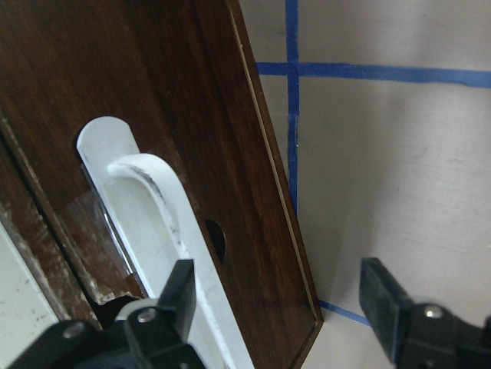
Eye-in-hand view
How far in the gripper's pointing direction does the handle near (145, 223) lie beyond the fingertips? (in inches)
Roughly 1.0 in ahead of the tips.
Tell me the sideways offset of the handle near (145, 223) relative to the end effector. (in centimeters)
I'd say 6.6 cm left.
